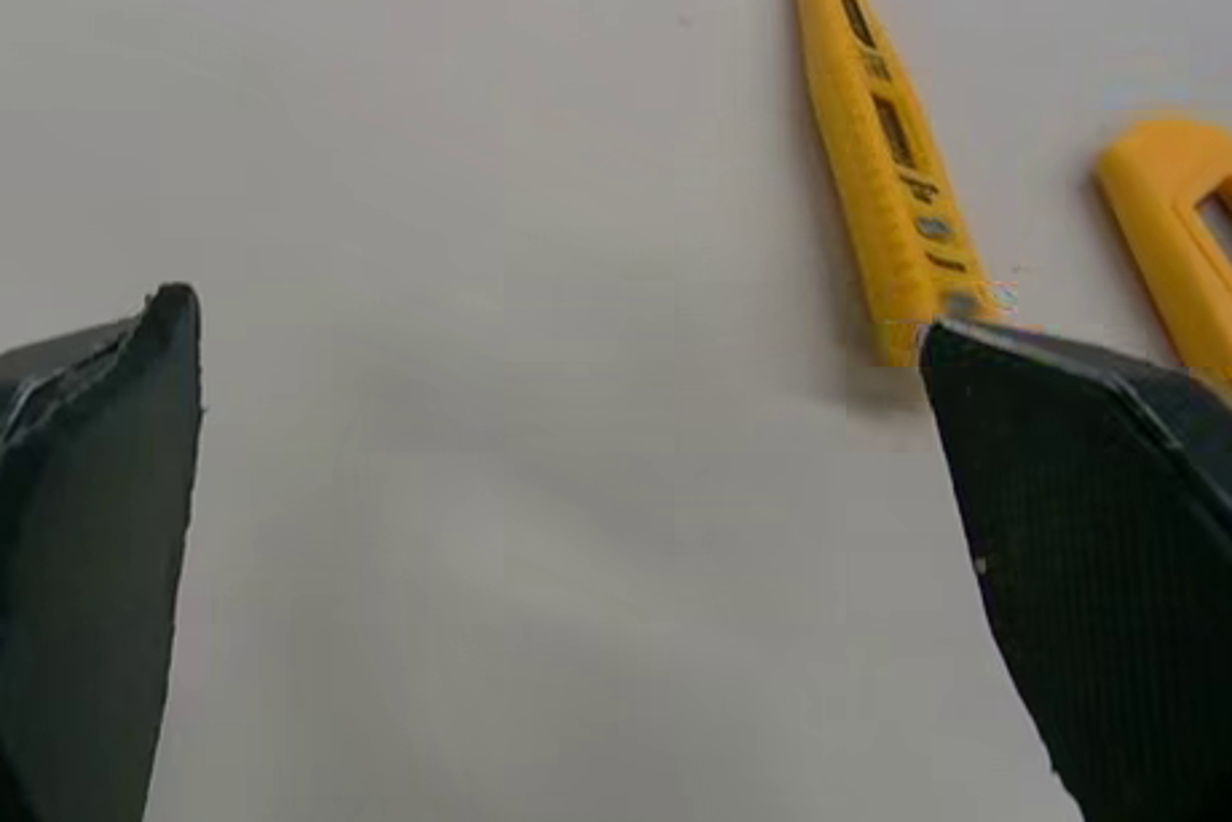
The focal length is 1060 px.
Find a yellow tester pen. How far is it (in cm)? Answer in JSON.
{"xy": [917, 255], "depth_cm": 18.4}
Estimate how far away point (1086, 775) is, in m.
0.07
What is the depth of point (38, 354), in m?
0.08
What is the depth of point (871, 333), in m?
0.19
